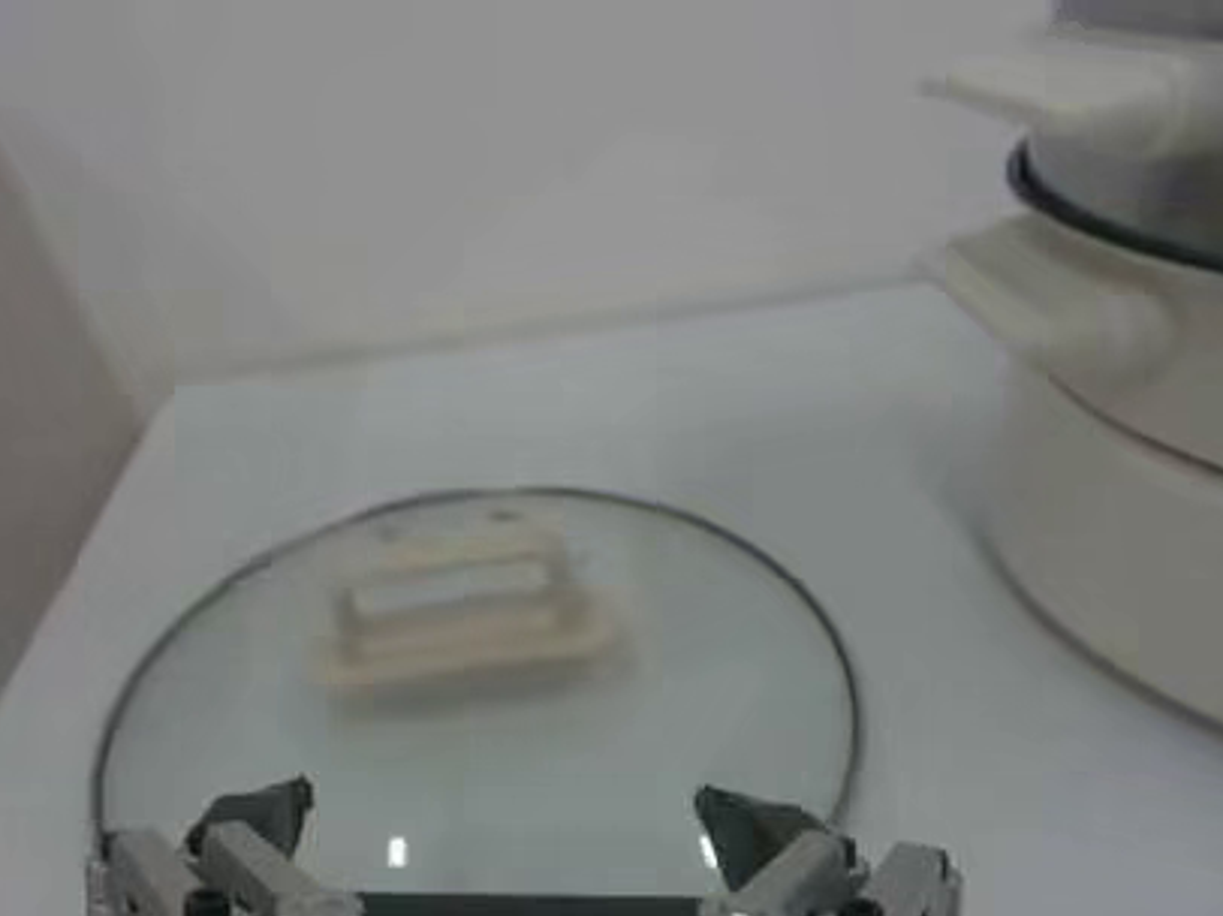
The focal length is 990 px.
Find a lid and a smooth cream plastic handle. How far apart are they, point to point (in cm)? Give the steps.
Lid: pixel (501, 670), depth ≈ 38.6 cm
Smooth cream plastic handle: pixel (1131, 94), depth ≈ 23.7 cm
Offset in the image plane ≈ 21.4 cm
Depth offset = 38.6 - 23.7 = 14.9 cm
Straight-line distance = √(offset in the image plane² + depth offset²) = √(21.4² + 14.9²) = 26.1 cm
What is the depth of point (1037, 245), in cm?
30.7
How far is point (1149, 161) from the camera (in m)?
0.261
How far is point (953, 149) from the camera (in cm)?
59.2
